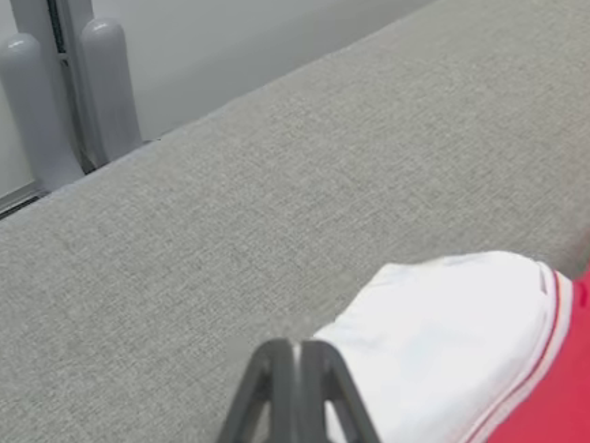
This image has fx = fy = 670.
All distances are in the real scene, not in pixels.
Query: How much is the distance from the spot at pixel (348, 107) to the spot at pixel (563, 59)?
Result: 0.138 m
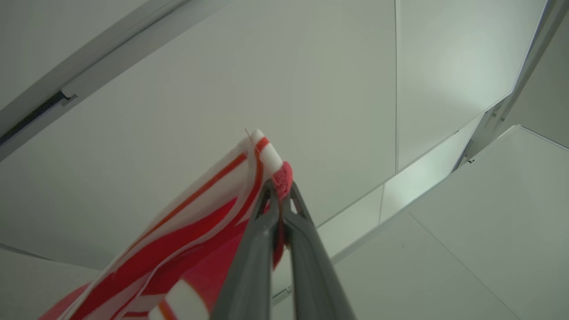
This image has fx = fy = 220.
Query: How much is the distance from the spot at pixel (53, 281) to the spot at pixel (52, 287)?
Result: 0.016 m
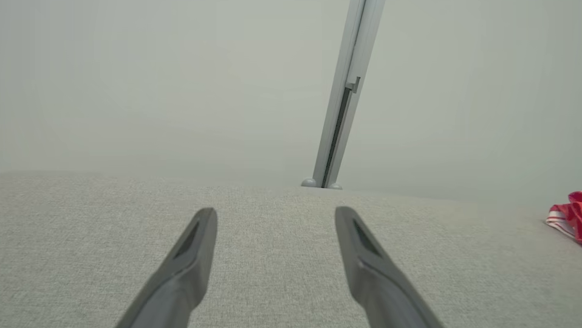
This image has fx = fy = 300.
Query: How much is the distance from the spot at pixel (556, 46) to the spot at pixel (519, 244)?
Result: 0.557 m
